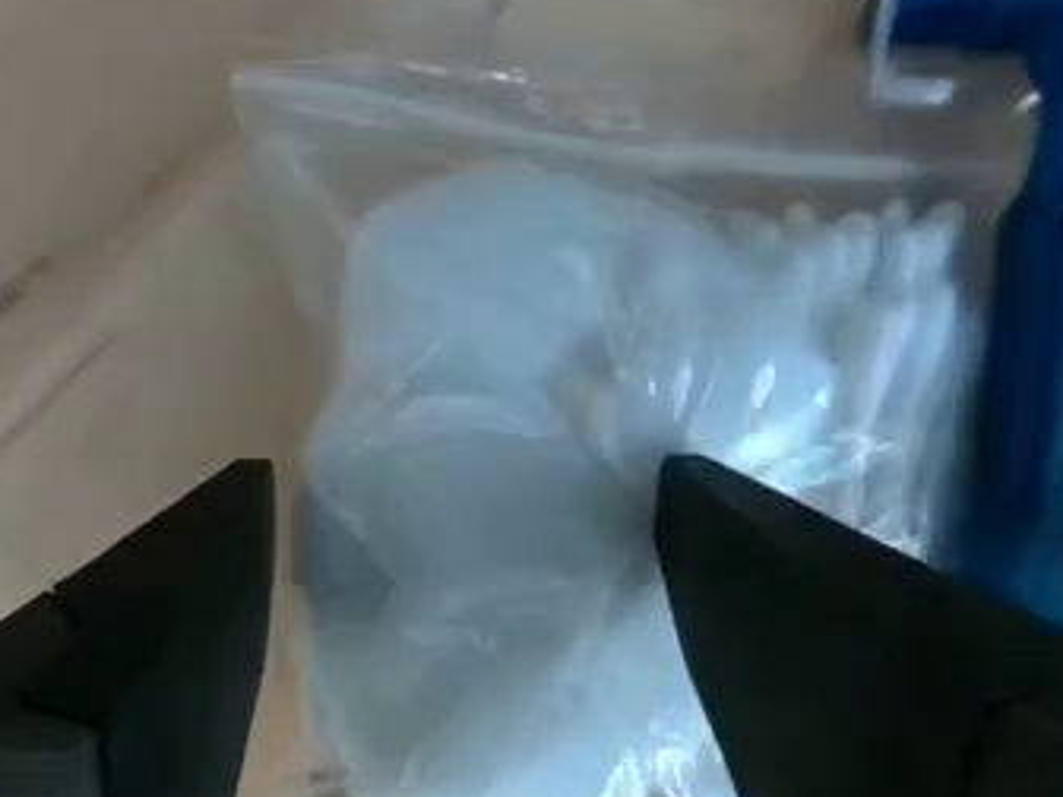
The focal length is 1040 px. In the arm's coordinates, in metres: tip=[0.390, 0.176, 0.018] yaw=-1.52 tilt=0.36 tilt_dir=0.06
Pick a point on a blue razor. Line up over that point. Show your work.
Blue razor: pixel (1061, 248)
Spot straight below the gripper: (487, 513)
Gap right in the picture ≈ 0.070 m
Gap up in the picture ≈ 0.030 m
Picture right, in the arm's axes = (cos(yaw), sin(yaw)) = (cos(-1.52), sin(-1.52)) = (0.051, -0.999)
Picture up, in the arm's axes = (-sin(yaw), cos(yaw)) = (0.999, 0.051)
Move = gap right × picture right + gap up × picture up = 0.070 × (0.051, -0.999) + 0.030 × (0.999, 0.051) = (0.034, -0.068) m
Target = tip + move = (0.390, 0.176) + (0.034, -0.068) = (0.424, 0.108) m
Distance to move = √(0.034² + (-0.068)²) = 0.076 m
Lined up to begin with (within 0.02 m)? 0.076 ≥ 0.02, so no
